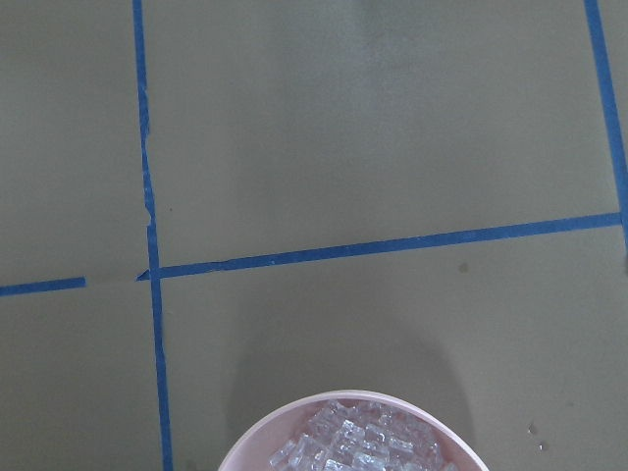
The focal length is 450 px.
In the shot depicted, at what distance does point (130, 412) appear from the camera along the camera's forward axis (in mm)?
420

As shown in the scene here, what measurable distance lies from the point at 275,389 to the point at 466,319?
0.174 meters

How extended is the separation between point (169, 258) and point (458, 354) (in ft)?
0.887

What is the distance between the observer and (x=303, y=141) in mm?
409

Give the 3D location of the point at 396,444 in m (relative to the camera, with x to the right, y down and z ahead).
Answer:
(0.060, 0.155, 0.334)

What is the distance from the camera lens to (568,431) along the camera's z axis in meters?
0.355

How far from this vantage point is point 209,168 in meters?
0.423

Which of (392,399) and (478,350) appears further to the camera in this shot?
(478,350)

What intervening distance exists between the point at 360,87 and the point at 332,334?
0.219 meters

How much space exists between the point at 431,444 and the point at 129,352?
10.96 inches

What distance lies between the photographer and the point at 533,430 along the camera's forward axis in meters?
0.359

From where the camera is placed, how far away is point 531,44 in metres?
0.381

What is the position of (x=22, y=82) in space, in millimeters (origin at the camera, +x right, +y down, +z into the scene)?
(-303, -156, 467)

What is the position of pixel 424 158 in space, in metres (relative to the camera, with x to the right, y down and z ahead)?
(0.094, -0.065, 0.390)

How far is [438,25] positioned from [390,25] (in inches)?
1.64

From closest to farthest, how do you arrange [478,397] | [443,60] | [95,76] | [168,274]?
[478,397] → [443,60] → [168,274] → [95,76]

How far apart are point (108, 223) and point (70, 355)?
5.21 inches

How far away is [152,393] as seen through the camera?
1.370ft

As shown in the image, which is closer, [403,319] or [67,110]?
[403,319]

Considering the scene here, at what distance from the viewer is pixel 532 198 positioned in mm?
372

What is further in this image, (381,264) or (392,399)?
(381,264)

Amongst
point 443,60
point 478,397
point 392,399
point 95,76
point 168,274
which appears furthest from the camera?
point 95,76

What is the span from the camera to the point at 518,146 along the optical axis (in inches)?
14.83
